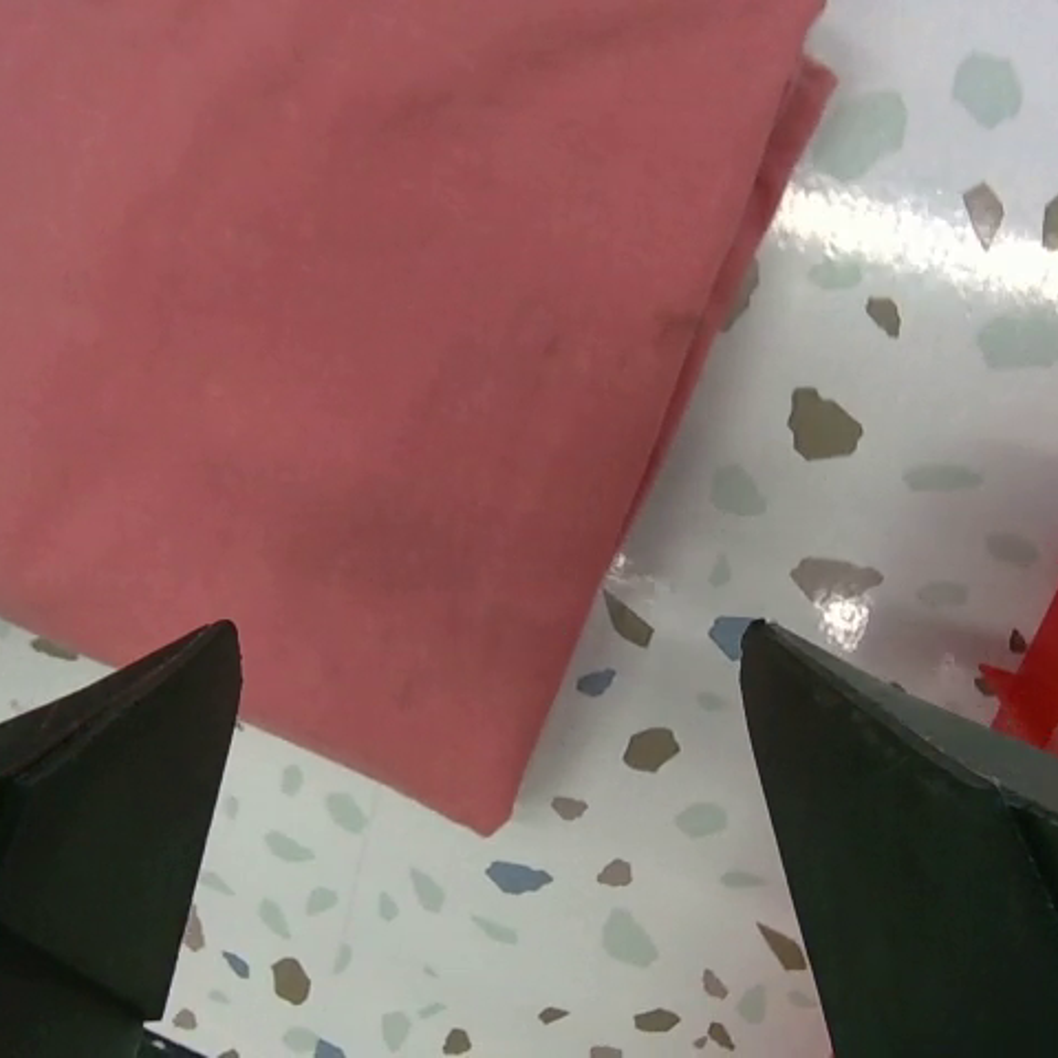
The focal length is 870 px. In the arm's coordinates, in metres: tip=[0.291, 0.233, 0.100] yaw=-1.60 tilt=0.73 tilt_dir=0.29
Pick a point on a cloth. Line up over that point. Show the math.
Cloth: pixel (289, 318)
Spot straight below the gripper: (566, 564)
Gap right in the image ≈ -0.068 m
Gap up in the image ≈ 0.060 m
Image right, in the arm's axes = (cos(yaw), sin(yaw)) = (cos(-1.60), sin(-1.60)) = (-0.029, -1.000)
Image up, in the arm's axes = (-sin(yaw), cos(yaw)) = (1.000, -0.029)
Move = gap right × image right + gap up × image up = -0.068 × (-0.029, -1.000) + 0.060 × (1.000, -0.029) = (0.062, 0.066) m
Goal = tip + move = (0.291, 0.233) + (0.062, 0.066) = (0.353, 0.299) m
Distance to move = √(0.062² + 0.066²) = 0.091 m
Lined up before moving (within 0.02 m)? 0.091 ≥ 0.02, so no
